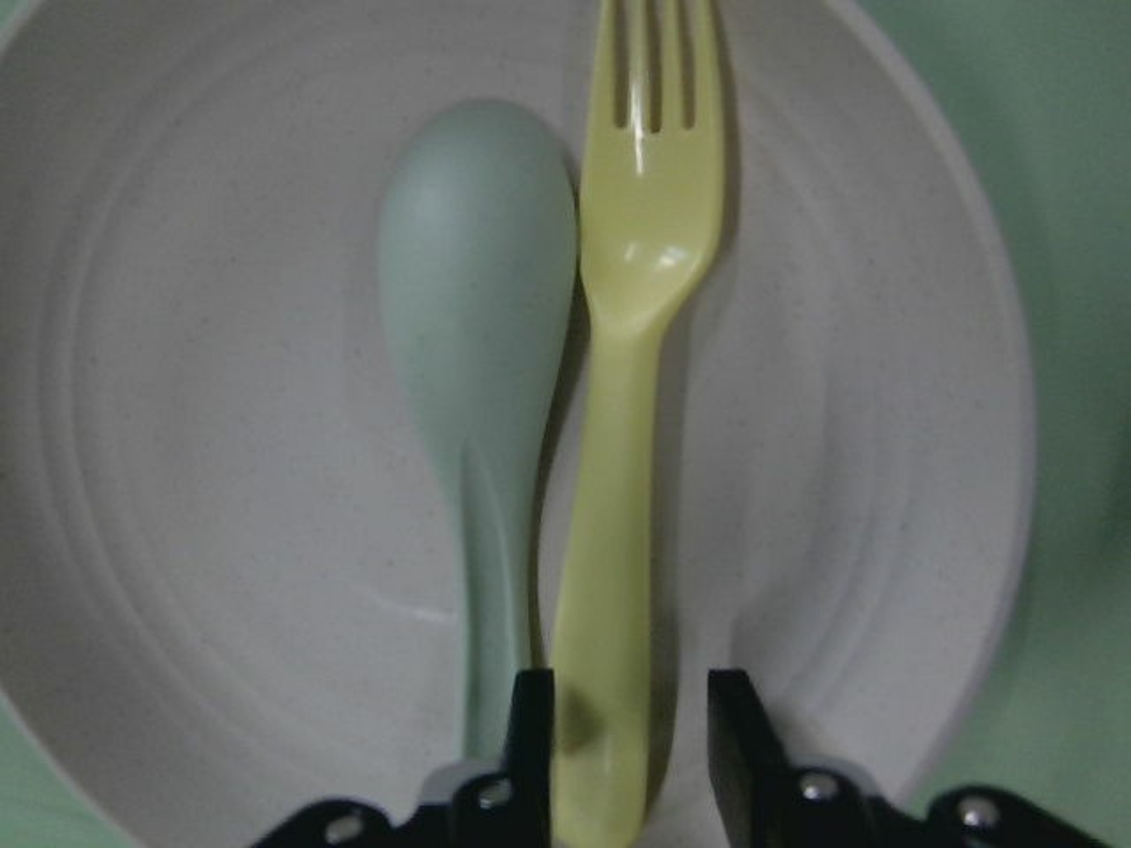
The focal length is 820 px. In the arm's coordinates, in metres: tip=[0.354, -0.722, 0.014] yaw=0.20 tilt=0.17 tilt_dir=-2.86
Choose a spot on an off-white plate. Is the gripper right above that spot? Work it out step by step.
Off-white plate: pixel (230, 601)
Going straight down, the gripper lands at: (630, 722)
Offset right in the picture ≈ -0.086 m
Offset up in the picture ≈ 0.020 m
Picture right, in the arm's axes = (cos(yaw), sin(yaw)) = (cos(0.20), sin(0.20)) = (0.980, 0.199)
Picture up, in the arm's axes = (-sin(yaw), cos(yaw)) = (-0.199, 0.980)
Move = offset right × picture right + offset up × picture up = -0.086 × (0.980, 0.199) + 0.020 × (-0.199, 0.980) = (-0.088, 0.002) m
Target = tip + move = (0.354, -0.722) + (-0.088, 0.002) = (0.266, -0.720) m
Length of the move = √((-0.088)² + 0.002²) = 0.088 m
Lined up (within 0.02 m)? 0.088 ≥ 0.02, so no
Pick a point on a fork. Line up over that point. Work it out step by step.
Fork: pixel (654, 172)
Going straight down, the gripper lands at: (630, 722)
Offset right in the picture ≈ 0.006 m
Offset up in the picture ≈ 0.102 m
Picture right, in the arm's axes = (cos(yaw), sin(yaw)) = (cos(0.20), sin(0.20)) = (0.980, 0.199)
Picture up, in the arm's axes = (-sin(yaw), cos(yaw)) = (-0.199, 0.980)
Move = offset right × picture right + offset up × picture up = 0.006 × (0.980, 0.199) + 0.102 × (-0.199, 0.980) = (-0.014, 0.101) m
Target = tip + move = (0.354, -0.722) + (-0.014, 0.101) = (0.340, -0.621) m
Length of the move = √((-0.014)² + 0.101²) = 0.102 m
Lined up to begin with (within 0.02 m)? 0.102 ≥ 0.02, so no
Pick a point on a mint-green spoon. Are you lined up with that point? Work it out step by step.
Mint-green spoon: pixel (478, 237)
Going straight down, the gripper lands at: (630, 722)
Offset right in the picture ≈ -0.022 m
Offset up in the picture ≈ 0.091 m
Picture right, in the arm's axes = (cos(yaw), sin(yaw)) = (cos(0.20), sin(0.20)) = (0.980, 0.199)
Picture up, in the arm's axes = (-sin(yaw), cos(yaw)) = (-0.199, 0.980)
Move = offset right × picture right + offset up × picture up = -0.022 × (0.980, 0.199) + 0.091 × (-0.199, 0.980) = (-0.040, 0.085) m
Target = tip + move = (0.354, -0.722) + (-0.040, 0.085) = (0.314, -0.637) m
Length of the move = √((-0.040)² + 0.085²) = 0.094 m
Lined up (within 0.02 m)? 0.094 ≥ 0.02, so no
